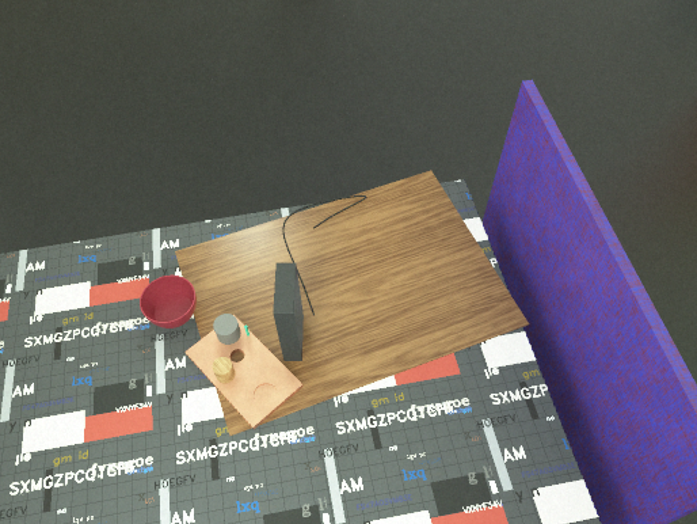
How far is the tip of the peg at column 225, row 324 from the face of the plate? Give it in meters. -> 0.038
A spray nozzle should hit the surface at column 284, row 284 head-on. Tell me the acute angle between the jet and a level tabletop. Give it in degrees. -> 90
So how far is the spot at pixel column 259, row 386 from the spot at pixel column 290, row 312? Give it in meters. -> 0.194
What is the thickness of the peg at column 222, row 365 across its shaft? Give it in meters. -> 0.035
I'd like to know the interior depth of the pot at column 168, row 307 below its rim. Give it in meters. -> 0.046
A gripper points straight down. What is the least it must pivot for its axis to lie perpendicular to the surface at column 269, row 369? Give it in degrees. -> 0
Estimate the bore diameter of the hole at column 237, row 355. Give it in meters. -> 0.027
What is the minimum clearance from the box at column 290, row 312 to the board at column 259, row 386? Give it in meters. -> 0.008
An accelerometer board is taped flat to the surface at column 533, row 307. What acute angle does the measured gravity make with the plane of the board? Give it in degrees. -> 0
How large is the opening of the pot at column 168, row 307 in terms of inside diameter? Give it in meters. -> 0.101
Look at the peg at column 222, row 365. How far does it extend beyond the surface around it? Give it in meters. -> 0.038
